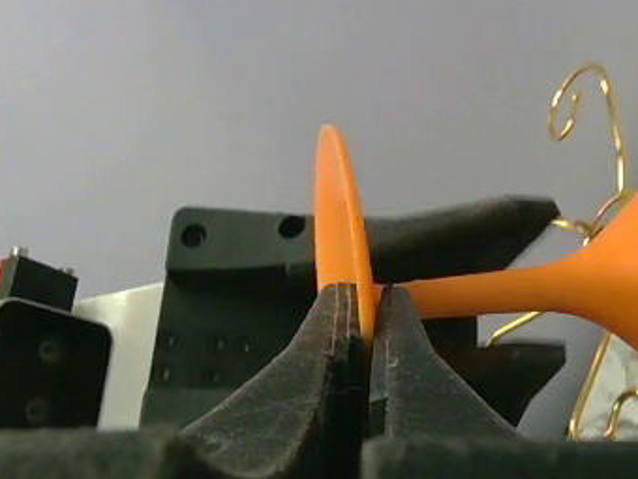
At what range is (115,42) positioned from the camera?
2.447 feet

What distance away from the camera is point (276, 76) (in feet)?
2.558

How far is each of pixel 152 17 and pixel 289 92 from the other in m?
0.155

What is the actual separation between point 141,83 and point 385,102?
0.838 ft

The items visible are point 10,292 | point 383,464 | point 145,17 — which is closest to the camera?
point 383,464

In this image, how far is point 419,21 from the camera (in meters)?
0.797

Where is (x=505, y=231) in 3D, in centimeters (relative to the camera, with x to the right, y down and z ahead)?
(4.9, -0.2, 18.9)

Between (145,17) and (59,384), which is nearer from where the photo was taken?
(59,384)

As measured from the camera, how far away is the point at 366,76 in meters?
0.797

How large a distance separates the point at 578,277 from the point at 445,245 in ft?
0.140

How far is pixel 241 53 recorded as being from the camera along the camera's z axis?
0.769 metres

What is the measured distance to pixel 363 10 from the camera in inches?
30.87

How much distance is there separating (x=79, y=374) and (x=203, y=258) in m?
0.051

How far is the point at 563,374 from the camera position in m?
0.898

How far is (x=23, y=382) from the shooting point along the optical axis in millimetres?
223

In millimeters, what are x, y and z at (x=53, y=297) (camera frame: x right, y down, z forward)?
(-81, 18, 237)

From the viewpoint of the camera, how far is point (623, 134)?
0.864 metres

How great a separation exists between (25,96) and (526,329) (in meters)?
0.606

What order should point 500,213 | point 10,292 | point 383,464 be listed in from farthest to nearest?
point 10,292
point 500,213
point 383,464

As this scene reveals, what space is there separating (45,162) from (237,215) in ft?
1.899

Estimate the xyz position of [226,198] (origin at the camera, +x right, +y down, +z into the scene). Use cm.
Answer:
(-9.6, -4.4, 79.0)

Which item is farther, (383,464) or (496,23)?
(496,23)

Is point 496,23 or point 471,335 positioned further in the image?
point 496,23
